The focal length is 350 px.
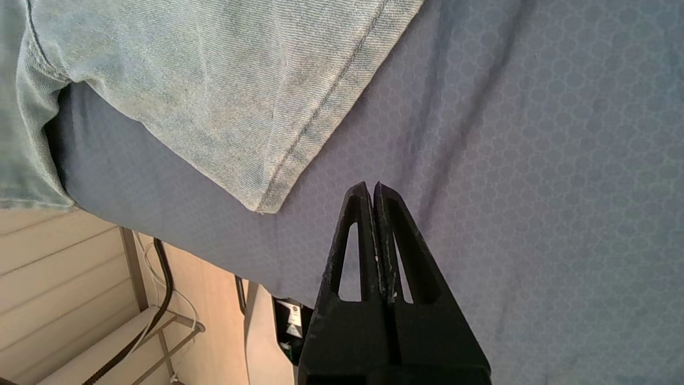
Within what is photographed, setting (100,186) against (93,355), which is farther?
(93,355)

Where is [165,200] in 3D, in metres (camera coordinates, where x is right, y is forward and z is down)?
(-0.167, 0.324, 0.007)

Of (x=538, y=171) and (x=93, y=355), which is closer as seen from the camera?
(x=538, y=171)

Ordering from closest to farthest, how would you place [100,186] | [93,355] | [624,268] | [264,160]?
1. [624,268]
2. [264,160]
3. [100,186]
4. [93,355]

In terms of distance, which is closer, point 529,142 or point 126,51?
point 529,142

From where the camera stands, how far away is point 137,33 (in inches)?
9.61

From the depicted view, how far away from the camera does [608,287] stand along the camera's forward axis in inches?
6.89

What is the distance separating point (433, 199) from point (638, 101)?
102 millimetres

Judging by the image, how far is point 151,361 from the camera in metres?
1.683

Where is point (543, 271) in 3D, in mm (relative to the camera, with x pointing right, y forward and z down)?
(109, 186, 42)

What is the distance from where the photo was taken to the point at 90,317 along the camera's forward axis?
143.2 cm

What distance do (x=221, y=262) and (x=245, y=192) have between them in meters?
0.112

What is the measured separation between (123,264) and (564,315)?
5.720 ft

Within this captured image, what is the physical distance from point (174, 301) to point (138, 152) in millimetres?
1538

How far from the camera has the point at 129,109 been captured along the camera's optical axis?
0.273 metres

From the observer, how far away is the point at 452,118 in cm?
18.1

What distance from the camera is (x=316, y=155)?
226 millimetres

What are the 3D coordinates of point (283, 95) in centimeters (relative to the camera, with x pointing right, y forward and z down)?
(-3.7, 21.1, -6.0)

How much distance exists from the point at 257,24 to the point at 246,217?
14.8cm

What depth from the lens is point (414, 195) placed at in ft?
0.673

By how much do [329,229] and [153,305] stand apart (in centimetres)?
179.9

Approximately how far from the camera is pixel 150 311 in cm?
169.0

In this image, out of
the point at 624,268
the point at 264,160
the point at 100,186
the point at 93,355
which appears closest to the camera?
the point at 624,268
